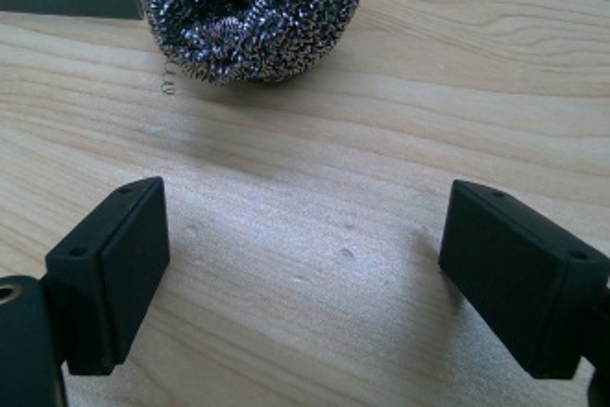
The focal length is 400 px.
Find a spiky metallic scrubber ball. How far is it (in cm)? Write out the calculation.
Position in the image: (248, 23)
Edge pixels: (150, 25), (346, 25)
Apparent span = 346 - 150 = 196 px
Real span ≈ 4.9 cm
Distance from the camera = focal length · real span / apparent span = 400 · 4.9 / 196 = 10.0 cm
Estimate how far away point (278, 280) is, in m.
0.104
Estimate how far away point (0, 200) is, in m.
0.113
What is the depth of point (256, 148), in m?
0.122
